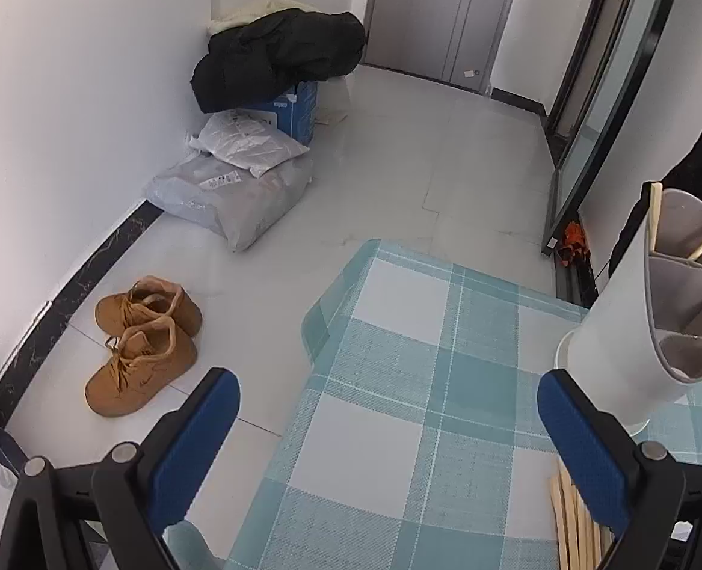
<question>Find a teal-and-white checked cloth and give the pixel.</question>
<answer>(418,405)</answer>
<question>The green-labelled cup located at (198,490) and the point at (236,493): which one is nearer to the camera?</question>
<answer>no green-labelled cup in view</answer>
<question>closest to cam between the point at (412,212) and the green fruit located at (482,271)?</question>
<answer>not in frame</answer>
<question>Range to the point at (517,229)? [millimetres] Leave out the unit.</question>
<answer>1115</answer>
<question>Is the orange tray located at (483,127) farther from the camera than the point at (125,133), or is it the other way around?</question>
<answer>not in this picture</answer>
